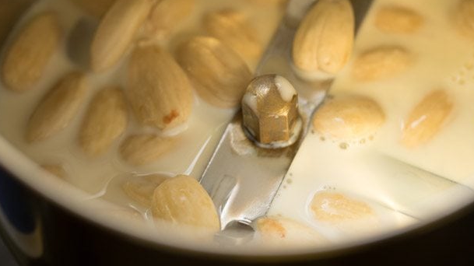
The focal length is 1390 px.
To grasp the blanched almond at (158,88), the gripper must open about 1.5 cm.
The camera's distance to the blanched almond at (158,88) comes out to 34.0 cm.
